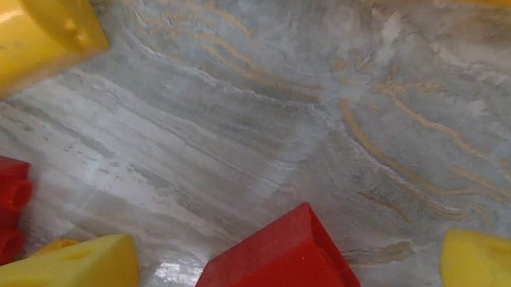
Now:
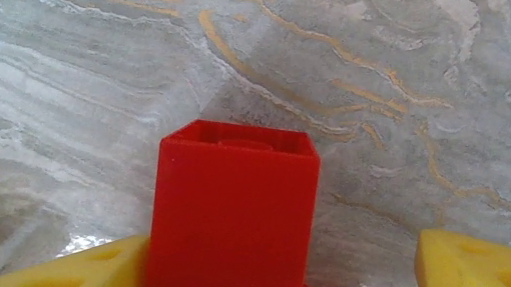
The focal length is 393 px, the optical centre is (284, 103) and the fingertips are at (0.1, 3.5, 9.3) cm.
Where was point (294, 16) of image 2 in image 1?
[421, 109]
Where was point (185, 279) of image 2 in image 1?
out of view
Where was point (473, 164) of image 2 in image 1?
out of view
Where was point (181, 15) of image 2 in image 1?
[324, 101]
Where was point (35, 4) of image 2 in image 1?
[199, 83]
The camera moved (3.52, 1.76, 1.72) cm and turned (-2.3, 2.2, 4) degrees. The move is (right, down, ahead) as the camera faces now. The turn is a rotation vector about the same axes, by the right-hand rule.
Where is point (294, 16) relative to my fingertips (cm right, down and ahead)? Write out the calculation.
Match in image 1: (421, 109)
Lens distortion: small
Corrected for the turn = (421, 109) rotated by (2.3, -2.2, -4) degrees = (404, 84)
Disparity in x = 404 - 294 = 110 px
Pixels from centre = 404 - 284 = 120 px
Depth = (focal length * move right - pixels from centre * move ahead) / disparity = (393 * 3.52 - 120 * 1.72) / 110 = (1383.36 - 206.4) / 110 = 1176.96 / 110 = 10.7 cm
Right of the camera = (x - centre x) * depth / focal length = (294 - 284) * 10.7 / 393 = 0.3 cm
Down from the camera = (y - centre y) * depth / focal length = (16 - 103) * 10.7 / 393 = -2.4 cm
Offset = (right, down, depth) - fingertips = (0.3, -2.4, 10.7) - (0.1, 3.5, 9.3) = (0.2, -5.9, 1.4) cm
If I closed now, would that point be between the fingertips? no
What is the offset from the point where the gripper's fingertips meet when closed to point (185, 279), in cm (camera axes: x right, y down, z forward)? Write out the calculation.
Match in image 1: out of view, so can't triangulate
Estimated depth: about 7.4 cm
Right of the camera = (x - centre x) * depth / focal length = (185 - 284) * 7.4 / 393 = -1.9 cm
Down from the camera = (y - centre y) * depth / focal length = (279 - 103) * 7.4 / 393 = 3.3 cm
Offset = (right, down, depth) - fingertips = (-1.9, 3.3, 7.4) - (0.1, 3.5, 9.3) = (-2.0, -0.2, -1.9) cm
If I closed now, would that point be between the fingertips? maybe
